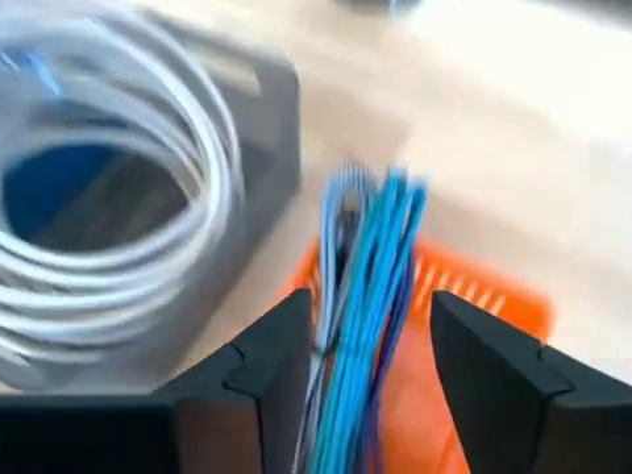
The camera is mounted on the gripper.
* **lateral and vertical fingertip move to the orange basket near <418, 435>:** Right by 3.1 centimetres, down by 11.5 centimetres.
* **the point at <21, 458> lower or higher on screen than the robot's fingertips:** Lower.
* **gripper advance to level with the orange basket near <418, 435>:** 7.1 centimetres.
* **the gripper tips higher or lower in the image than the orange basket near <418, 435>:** Higher.
